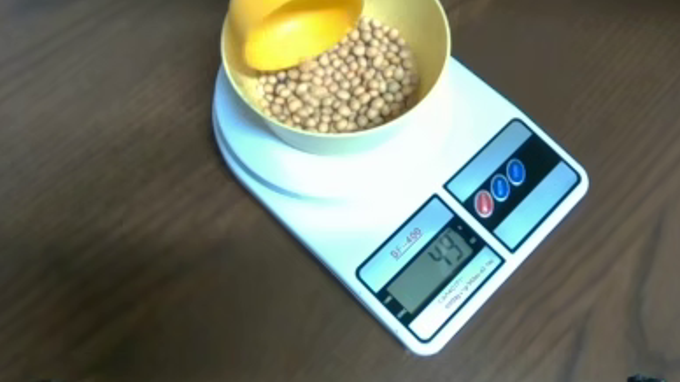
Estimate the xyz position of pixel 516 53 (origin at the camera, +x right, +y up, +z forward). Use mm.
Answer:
(122, 94, 393)

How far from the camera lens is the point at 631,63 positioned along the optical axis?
38.8cm

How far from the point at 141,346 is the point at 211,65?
0.625 feet

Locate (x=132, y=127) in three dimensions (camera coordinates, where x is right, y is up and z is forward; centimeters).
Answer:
(-13.5, 4.1, 37.6)

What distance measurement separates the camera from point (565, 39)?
398 millimetres

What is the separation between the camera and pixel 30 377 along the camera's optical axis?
0.31 meters

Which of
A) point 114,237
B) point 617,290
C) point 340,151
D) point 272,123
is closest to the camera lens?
point 272,123

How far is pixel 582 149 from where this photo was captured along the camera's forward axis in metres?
0.36

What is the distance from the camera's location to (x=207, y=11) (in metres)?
0.41

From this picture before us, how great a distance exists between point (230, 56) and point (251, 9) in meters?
0.03

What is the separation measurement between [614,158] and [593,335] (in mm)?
116

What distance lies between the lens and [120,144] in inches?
14.59

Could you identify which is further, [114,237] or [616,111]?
[616,111]

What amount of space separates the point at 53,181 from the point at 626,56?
388 millimetres

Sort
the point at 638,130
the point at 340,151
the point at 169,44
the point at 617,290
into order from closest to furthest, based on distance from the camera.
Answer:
the point at 340,151
the point at 617,290
the point at 638,130
the point at 169,44

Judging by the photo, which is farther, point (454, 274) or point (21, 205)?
point (21, 205)

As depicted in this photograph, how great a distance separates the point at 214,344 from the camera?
12.39 inches

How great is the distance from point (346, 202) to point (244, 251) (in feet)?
0.23

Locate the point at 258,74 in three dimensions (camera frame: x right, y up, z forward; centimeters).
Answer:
(-4.5, 6.4, 31.8)

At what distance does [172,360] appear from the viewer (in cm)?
31.2

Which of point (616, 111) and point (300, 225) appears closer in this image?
point (300, 225)

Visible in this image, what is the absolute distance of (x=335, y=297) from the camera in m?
0.32

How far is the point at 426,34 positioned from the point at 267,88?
9.3 centimetres
